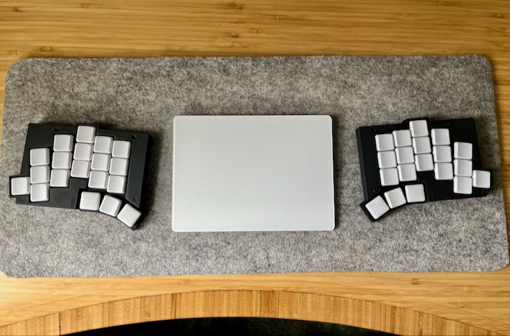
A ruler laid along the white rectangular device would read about 159 millimeters.
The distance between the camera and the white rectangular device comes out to 508 millimeters.
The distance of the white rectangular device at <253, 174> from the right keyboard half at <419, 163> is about 166 millimeters.
